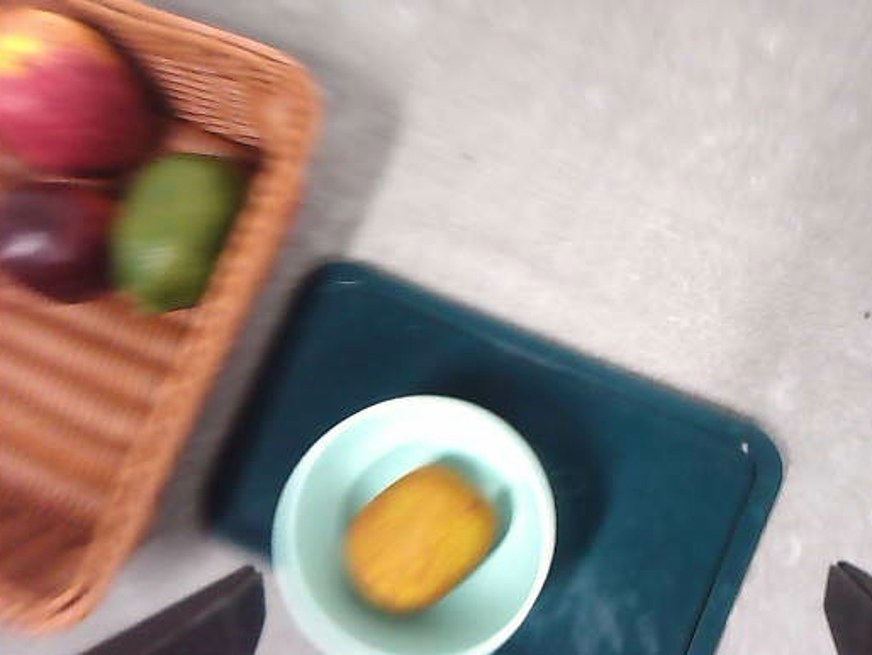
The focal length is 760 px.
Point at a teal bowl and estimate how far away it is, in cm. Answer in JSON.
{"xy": [313, 528], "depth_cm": 34.8}
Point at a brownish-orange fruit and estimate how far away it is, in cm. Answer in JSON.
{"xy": [421, 537], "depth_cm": 34.6}
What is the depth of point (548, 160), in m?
0.41
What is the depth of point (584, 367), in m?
0.39
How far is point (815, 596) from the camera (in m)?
0.37
